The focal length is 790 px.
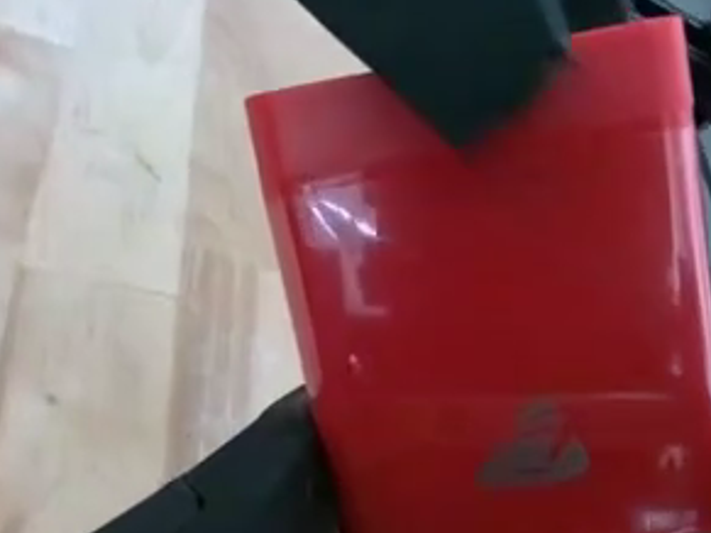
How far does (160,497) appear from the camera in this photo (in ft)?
0.241

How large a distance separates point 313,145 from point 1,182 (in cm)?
20.3

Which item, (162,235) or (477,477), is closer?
(477,477)

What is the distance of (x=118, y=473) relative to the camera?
22.1cm

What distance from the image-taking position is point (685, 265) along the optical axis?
3.10 inches

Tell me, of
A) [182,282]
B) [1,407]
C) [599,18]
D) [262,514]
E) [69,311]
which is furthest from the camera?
[182,282]

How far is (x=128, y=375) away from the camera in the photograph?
23.8 centimetres

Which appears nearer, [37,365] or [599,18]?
[599,18]

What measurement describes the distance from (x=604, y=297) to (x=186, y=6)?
30.3 centimetres

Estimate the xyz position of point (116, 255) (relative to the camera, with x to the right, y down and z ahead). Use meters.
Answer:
(-0.075, -0.003, 0.259)

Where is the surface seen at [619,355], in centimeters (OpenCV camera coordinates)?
(2.8, 0.9, 8.1)

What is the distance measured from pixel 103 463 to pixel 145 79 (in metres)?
0.152

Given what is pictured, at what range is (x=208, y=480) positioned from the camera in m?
0.077

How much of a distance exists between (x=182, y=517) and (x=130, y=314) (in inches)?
7.42

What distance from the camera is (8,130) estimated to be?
0.874ft

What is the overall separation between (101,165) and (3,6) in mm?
73

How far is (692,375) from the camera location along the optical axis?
0.263ft

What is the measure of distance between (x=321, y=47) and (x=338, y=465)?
0.313 m

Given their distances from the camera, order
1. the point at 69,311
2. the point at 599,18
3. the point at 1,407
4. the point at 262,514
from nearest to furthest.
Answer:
1. the point at 262,514
2. the point at 599,18
3. the point at 1,407
4. the point at 69,311

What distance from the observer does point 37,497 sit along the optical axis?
20.8cm

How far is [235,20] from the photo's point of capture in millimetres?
355

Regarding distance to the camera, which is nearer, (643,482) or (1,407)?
(643,482)

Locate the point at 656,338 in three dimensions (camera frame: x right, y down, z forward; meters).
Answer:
(0.032, 0.008, 0.080)
